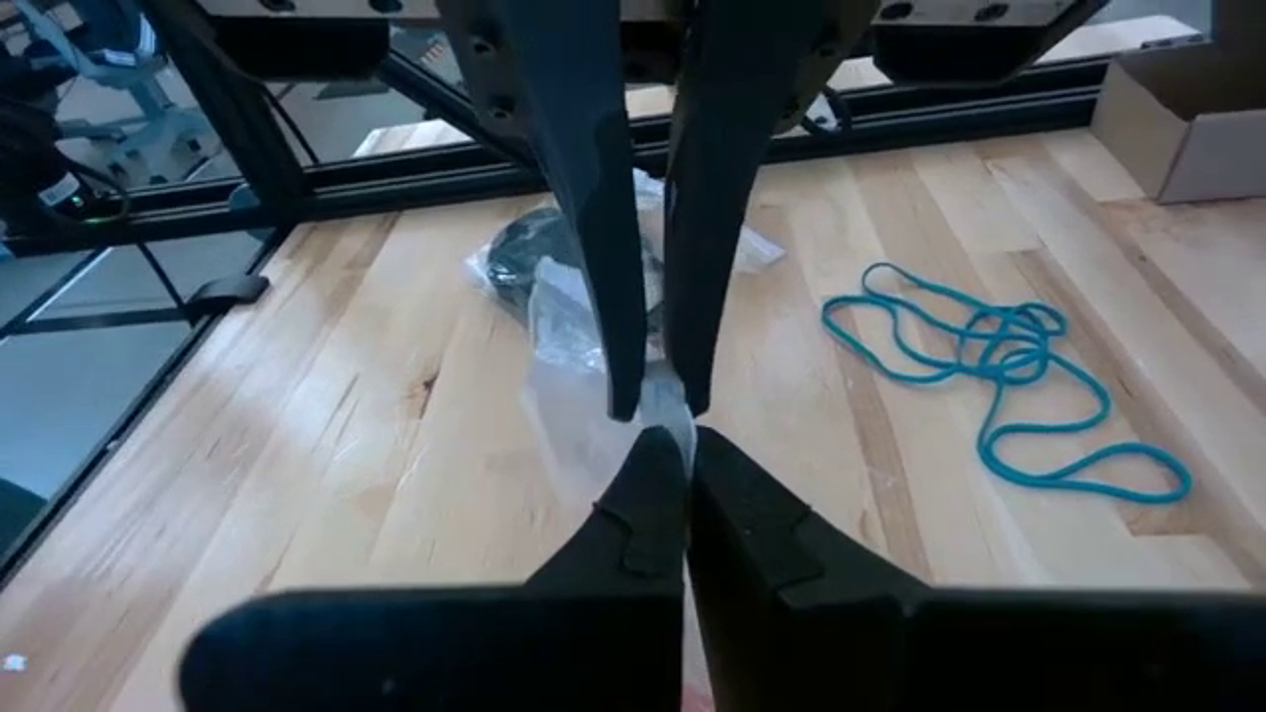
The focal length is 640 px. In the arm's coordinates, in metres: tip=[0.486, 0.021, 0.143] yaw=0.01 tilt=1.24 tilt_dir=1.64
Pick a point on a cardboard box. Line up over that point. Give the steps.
Cardboard box: pixel (1179, 115)
Where the gripper would land: below the picture
Gap right in the picture ≈ 0.282 m
Gap up in the picture ≈ 0.284 m
Picture right, in the arm's axes = (cos(yaw), sin(yaw)) = (cos(0.01), sin(0.01)) = (1.000, 0.010)
Picture up, in the arm's axes = (-sin(yaw), cos(yaw)) = (-0.010, 1.000)
Move = gap right × picture right + gap up × picture up = 0.282 × (1.000, 0.010) + 0.284 × (-0.010, 1.000) = (0.279, 0.287) m
Goal = tip + move = (0.486, 0.021) + (0.279, 0.287) = (0.765, 0.308) m
Distance to move = √(0.279² + 0.287²) = 0.400 m
Lined up before the move (within 0.02 m)? 0.400 ≥ 0.02, so no
